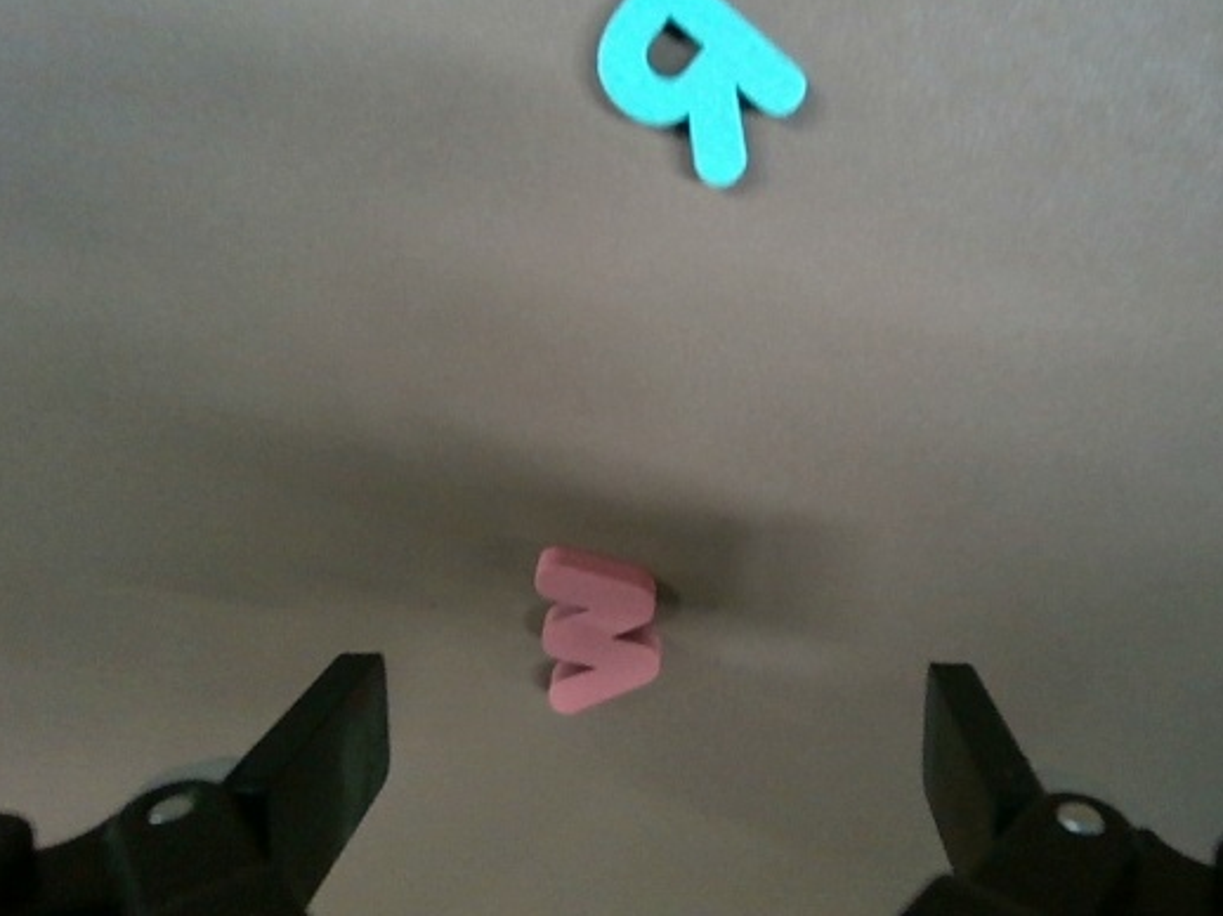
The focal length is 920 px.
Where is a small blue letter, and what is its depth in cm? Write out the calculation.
Pixel: (737, 64)
Endpoints: (649, 126), (743, 17)
Apparent size = sqrt((743 - 649)^2 + (126 - 17)^2) = 144 px
Physical size: about 2.4 cm
Depth = focal length * physical size / apparent size = 920 * 2.4 / 144 = 15.3 cm
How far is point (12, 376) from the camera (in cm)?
17.3
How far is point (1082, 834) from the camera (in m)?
0.101
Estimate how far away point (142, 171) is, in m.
0.164
